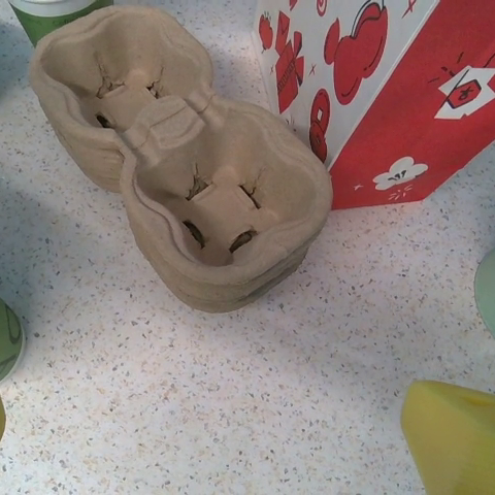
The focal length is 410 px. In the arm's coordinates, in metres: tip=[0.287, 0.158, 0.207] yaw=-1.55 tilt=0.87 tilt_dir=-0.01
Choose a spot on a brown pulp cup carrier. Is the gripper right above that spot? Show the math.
Brown pulp cup carrier: pixel (227, 196)
Spot straight below the gripper: (190, 419)
Offset right in the image ≈ 0.024 m
Offset up in the image ≈ 0.133 m
Image right, in the arm's axes = (cos(yaw), sin(yaw)) = (cos(-1.55), sin(-1.55)) = (0.021, -1.000)
Image up, in the arm's axes = (-sin(yaw), cos(yaw)) = (1.000, 0.021)
Move = offset right * image right + offset up * image up = 0.024 * (0.021, -1.000) + 0.133 * (1.000, 0.021) = (0.134, -0.021) m
Target = tip + move = (0.287, 0.158) + (0.134, -0.021) = (0.421, 0.137) m
Length of the move = sqrt(0.134^2 + (-0.021)^2) = 0.136 m
Lined up (within 0.02 m)? 0.136 >= 0.02, so no
